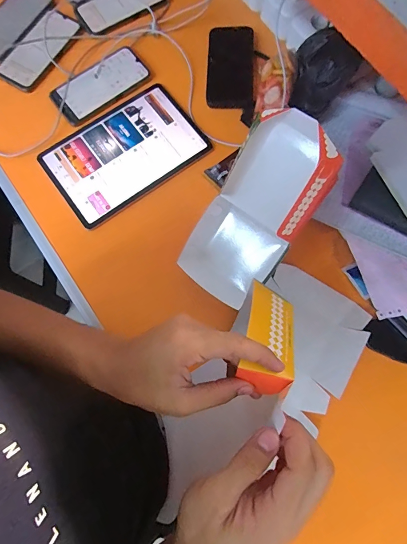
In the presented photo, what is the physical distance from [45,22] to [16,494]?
0.743 meters

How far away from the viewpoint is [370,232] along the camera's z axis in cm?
50.6

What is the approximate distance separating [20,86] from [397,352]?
0.761 meters

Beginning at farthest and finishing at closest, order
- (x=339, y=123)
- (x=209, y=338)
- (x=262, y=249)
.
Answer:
(x=339, y=123) > (x=262, y=249) > (x=209, y=338)

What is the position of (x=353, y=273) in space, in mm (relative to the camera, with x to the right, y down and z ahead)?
(233, 2, 528)

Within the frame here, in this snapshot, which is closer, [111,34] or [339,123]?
[339,123]

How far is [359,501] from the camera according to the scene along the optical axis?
47.6 cm

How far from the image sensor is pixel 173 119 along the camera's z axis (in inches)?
23.24

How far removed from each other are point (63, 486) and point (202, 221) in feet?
1.081

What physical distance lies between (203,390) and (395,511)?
0.393 metres

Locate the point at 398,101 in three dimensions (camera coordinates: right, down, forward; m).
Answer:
(0.301, -0.262, 0.525)

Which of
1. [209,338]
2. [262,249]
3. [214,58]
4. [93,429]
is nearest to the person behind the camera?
[209,338]

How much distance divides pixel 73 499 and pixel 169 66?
650 millimetres

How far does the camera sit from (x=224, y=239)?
46.8 cm

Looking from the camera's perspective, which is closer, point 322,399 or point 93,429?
point 93,429

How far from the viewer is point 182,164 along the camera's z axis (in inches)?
22.40

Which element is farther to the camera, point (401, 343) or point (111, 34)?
point (111, 34)

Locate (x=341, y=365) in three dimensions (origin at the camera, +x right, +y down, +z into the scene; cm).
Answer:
(19.5, 13.2, 48.3)

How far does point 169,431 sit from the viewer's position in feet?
1.569

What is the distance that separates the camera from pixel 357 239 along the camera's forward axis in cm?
51.1

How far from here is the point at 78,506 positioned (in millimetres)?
240

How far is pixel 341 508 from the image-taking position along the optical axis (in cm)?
48.3

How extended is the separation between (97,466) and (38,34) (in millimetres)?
701
